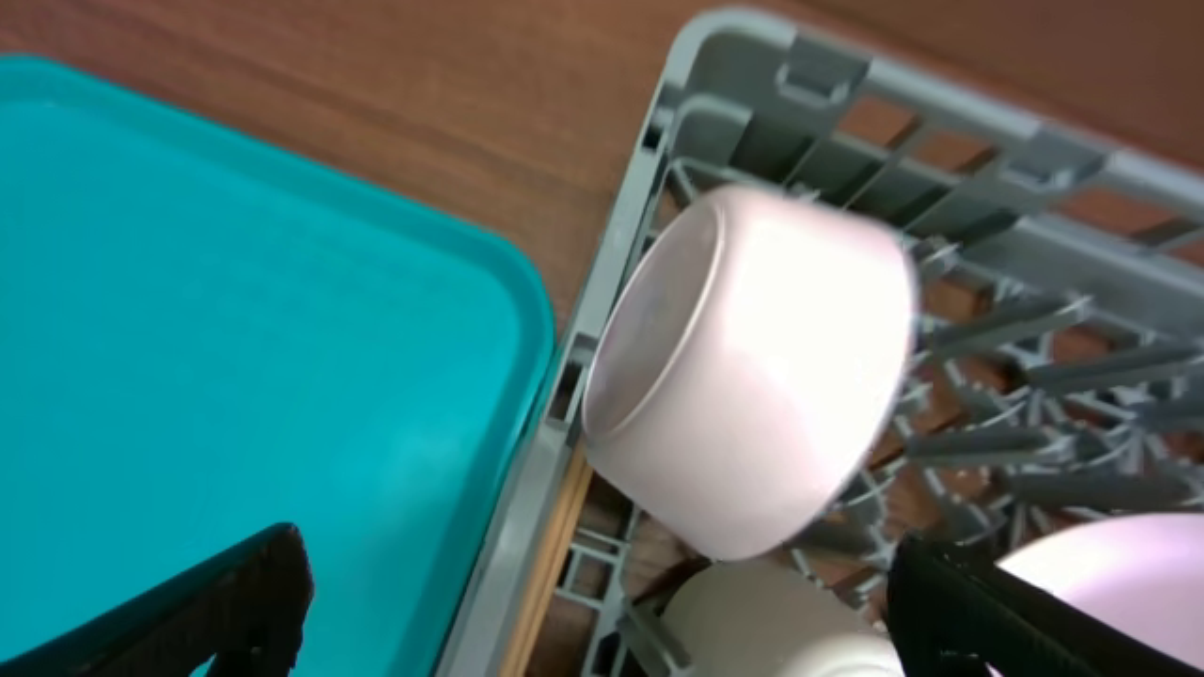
camera range to the white cup at (749, 363) (mm)	147
the white cup at (749, 363) measured width (mm)	82
the grey rack at (762, 87) to the white cup at (749, 363) dist (mm)	142
